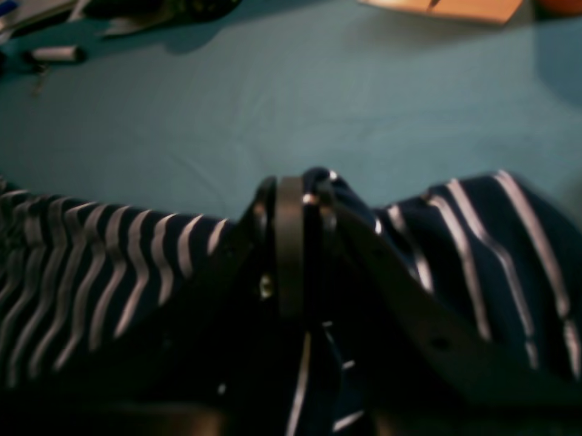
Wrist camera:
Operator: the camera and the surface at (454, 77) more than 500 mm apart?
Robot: no
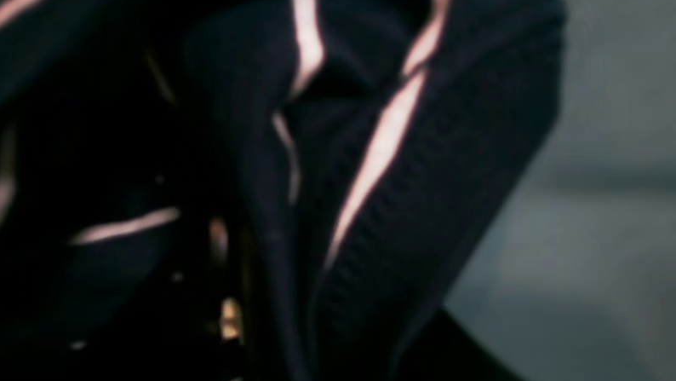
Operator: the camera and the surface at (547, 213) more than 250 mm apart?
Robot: no
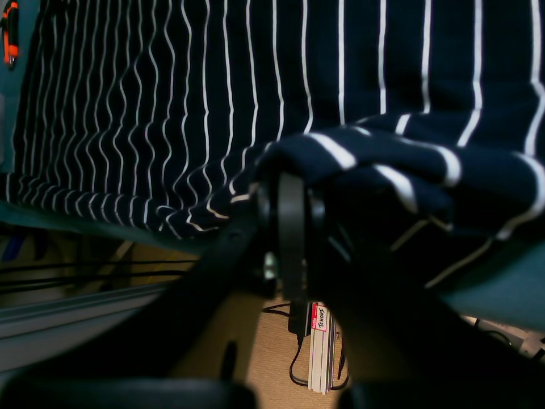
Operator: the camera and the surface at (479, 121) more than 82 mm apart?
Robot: yes
